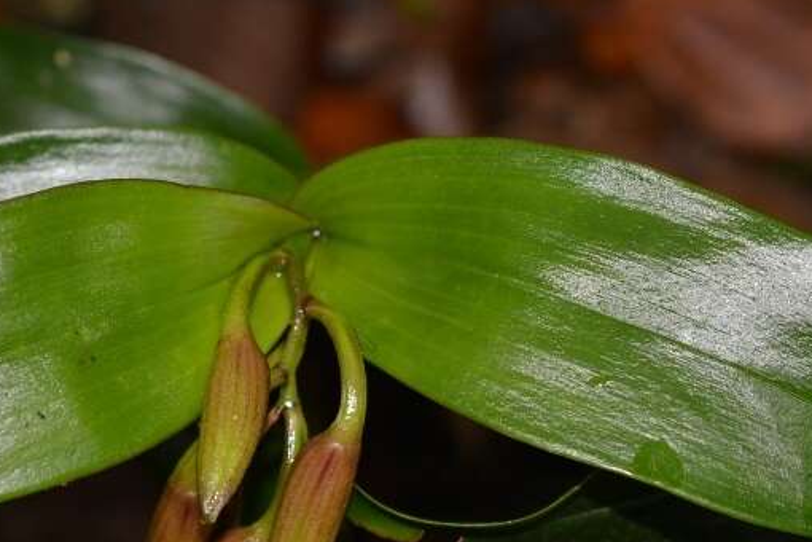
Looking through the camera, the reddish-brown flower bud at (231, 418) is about 7 in away.
